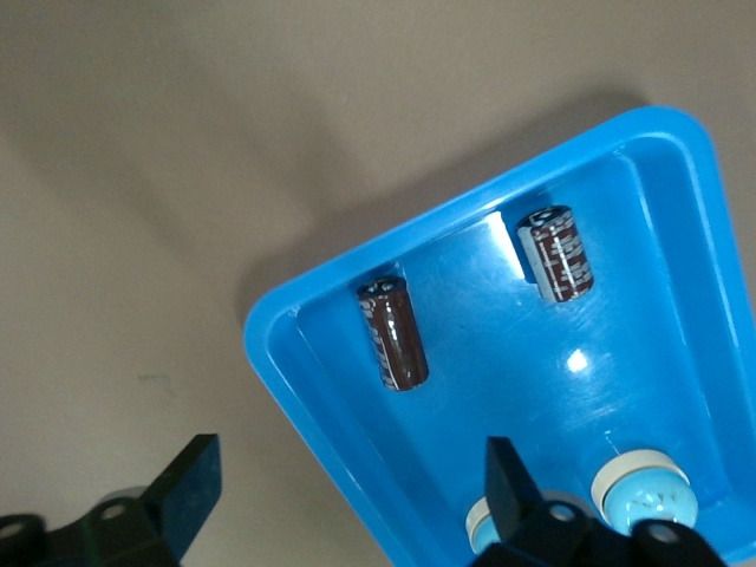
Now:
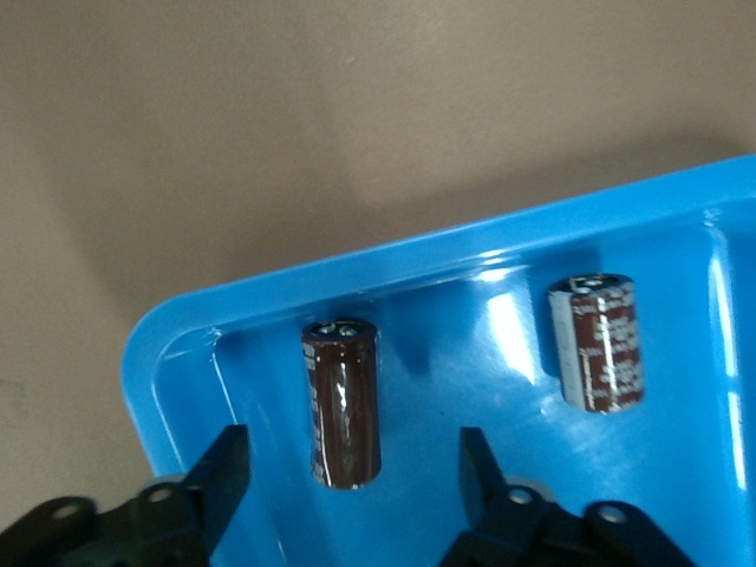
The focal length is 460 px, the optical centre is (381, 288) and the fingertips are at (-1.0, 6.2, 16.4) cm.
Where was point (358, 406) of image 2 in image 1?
[405, 334]
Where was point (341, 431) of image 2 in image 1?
[399, 353]
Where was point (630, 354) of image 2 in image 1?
[578, 259]
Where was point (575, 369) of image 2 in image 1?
[544, 276]
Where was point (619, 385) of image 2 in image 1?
[575, 280]
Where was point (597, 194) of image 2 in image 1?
[533, 160]
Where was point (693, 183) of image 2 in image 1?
[597, 138]
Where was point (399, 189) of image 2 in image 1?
[399, 180]
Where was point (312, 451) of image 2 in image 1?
[380, 370]
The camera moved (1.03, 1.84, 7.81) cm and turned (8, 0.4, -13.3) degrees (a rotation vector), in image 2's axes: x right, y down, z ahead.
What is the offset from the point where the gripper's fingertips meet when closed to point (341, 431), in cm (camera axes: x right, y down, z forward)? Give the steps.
Match in image 1: (399, 353)
Lens distortion: small
With the camera's turn undone = (399, 353) rotated by (-8, -0.4, 13.3) degrees = (373, 422)
Parallax in x = 373 - 341 = 32 px
Pixels from centre = 373 - 381 = -8 px
Depth = (focal length × move right - pixels from centre × move ahead) / parallax = (460 × 1.03 - (-8) × 7.81) / 32 = (473.8 - (-62.48)) / 32 = 536.28 / 32 = 16.8 cm
Right of the camera = (x - centre x) × depth / focal length = (341 - 381) × 16.8 / 460 = -1.5 cm
Down from the camera = (y - centre y) × depth / focal length = (431 - 288) × 16.8 / 460 = 5.2 cm
From the fingertips = (right, down, depth) - fingertips = (-1.5, 5.2, 16.8) - (-1.0, 6.2, 16.4) = (-0.5, -1.0, 0.4) cm
Between the fingers? yes
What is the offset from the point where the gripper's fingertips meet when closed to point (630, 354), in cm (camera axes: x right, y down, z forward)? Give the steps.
Match in image 1: (578, 259)
Lens distortion: small
With the camera's turn undone = (578, 259) rotated by (-8, -0.4, 13.3) degrees = (570, 369)
Parallax in x = 570 - 630 = -60 px
Pixels from centre = 570 - 381 = 189 px
Depth = (focal length × move right - pixels from centre × move ahead) / parallax = (460 × 1.03 - 189 × 7.81) / (-60) = (473.8 - 1476.09) / (-60) = -1002.29 / (-60) = 16.7 cm
Right of the camera = (x - centre x) × depth / focal length = (630 - 381) × 16.7 / 460 = 9.0 cm
Down from the camera = (y - centre y) × depth / focal length = (354 - 288) × 16.7 / 460 = 2.4 cm
From the fingertips = (right, down, depth) - fingertips = (9.0, 2.4, 16.7) - (-1.0, 6.2, 16.4) = (10.0, -3.8, 0.3) cm
Between the fingers? no
